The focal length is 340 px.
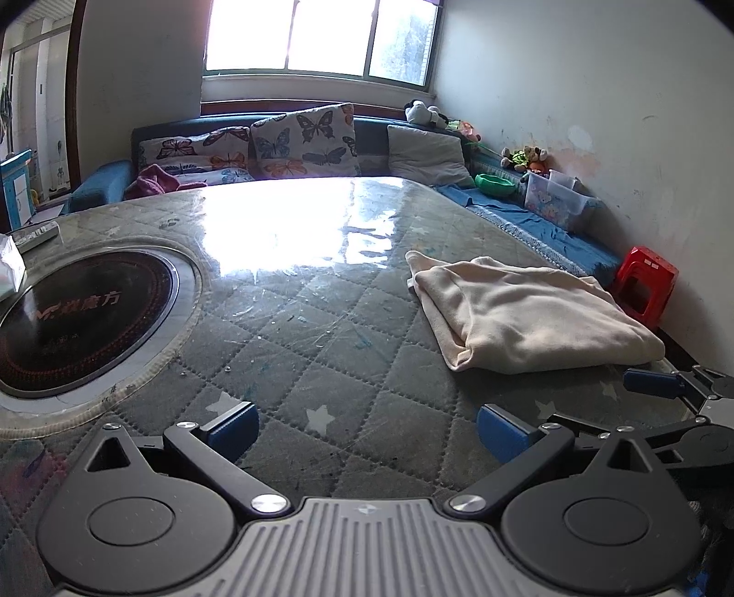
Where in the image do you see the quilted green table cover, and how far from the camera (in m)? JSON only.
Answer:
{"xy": [298, 348], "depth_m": 0.247}

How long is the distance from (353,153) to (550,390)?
1969 mm

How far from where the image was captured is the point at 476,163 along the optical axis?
2.292m

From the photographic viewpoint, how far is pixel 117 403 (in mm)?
181

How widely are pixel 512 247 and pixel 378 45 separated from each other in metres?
2.970

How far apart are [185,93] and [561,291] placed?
2.068 m

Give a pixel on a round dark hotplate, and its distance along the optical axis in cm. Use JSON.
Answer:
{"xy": [77, 316], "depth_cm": 24.1}

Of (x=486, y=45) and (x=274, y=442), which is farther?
(x=486, y=45)

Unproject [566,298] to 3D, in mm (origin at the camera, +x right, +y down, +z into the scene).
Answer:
(221, -28, 333)

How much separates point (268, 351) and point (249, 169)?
1.742 meters

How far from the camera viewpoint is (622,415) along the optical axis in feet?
0.748

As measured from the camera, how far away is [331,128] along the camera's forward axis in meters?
1.741

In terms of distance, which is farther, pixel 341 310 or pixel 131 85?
pixel 131 85

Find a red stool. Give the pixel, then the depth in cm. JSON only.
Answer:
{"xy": [647, 285], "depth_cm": 128.1}

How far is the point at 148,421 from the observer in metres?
0.175

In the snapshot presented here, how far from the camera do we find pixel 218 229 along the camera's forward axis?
1.322ft

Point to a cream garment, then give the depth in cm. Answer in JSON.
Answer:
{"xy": [527, 316], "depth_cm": 28.9}

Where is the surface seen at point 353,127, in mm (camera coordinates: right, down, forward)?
(-93, -1174, 1804)

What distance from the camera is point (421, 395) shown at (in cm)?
22.7

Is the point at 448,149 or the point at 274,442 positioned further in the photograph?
the point at 448,149

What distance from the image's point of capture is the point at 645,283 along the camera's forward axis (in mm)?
1277
